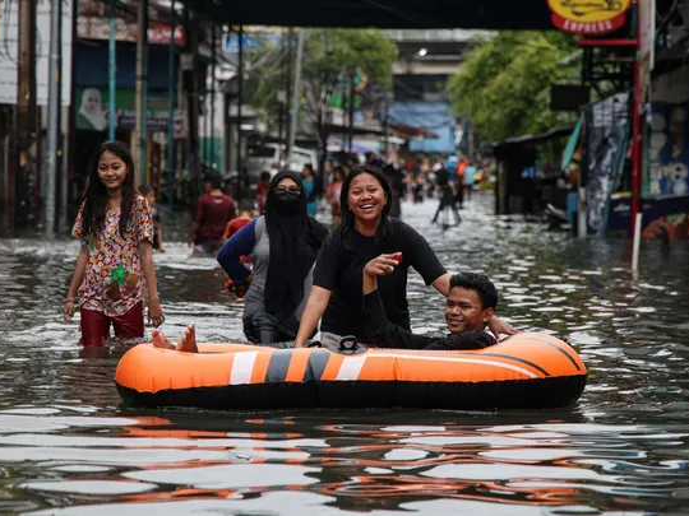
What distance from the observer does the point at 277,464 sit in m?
7.41

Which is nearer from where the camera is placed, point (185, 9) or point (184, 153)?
point (185, 9)

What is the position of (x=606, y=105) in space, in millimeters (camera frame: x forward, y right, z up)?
(35323, 5476, 3198)

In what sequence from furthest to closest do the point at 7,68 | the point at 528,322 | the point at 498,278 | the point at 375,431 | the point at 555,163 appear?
1. the point at 555,163
2. the point at 7,68
3. the point at 498,278
4. the point at 528,322
5. the point at 375,431

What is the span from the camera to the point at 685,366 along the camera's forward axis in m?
11.7

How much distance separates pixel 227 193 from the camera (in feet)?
94.0

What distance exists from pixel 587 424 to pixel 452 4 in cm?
3219

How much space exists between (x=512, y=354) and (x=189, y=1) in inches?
1317

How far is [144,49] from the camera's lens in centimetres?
3936

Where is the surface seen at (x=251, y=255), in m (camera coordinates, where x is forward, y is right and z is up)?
(11.53, -0.63, 0.02)

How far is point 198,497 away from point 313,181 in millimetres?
32211

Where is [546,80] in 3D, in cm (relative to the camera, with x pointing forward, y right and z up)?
(5491, 656, 576)

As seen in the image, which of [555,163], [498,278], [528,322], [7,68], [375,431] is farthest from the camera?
[555,163]

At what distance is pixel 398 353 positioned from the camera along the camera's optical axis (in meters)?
9.35

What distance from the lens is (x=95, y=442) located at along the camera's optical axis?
804 centimetres

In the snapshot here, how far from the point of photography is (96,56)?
48840 millimetres

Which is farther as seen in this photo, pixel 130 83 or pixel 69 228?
pixel 130 83

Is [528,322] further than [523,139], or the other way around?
[523,139]

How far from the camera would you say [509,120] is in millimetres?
59010

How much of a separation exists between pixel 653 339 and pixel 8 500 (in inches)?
317

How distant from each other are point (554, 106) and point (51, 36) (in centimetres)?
1349

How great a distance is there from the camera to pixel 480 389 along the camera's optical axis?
926 centimetres

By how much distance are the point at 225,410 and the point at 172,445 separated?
1.25 metres
